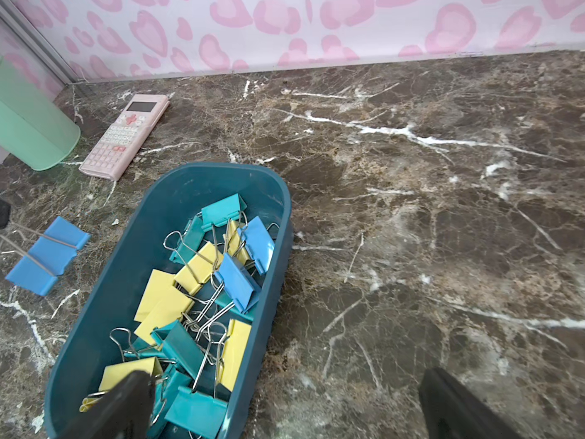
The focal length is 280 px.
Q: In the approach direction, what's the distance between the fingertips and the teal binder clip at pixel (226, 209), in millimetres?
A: 225 millimetres
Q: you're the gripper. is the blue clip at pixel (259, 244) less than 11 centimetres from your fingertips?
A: no
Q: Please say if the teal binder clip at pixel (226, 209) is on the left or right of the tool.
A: left
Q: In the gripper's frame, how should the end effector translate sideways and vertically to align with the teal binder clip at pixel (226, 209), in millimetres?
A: 66 millimetres left and 36 millimetres down
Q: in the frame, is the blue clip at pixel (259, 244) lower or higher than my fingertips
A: higher
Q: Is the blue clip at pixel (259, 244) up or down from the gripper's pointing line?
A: down
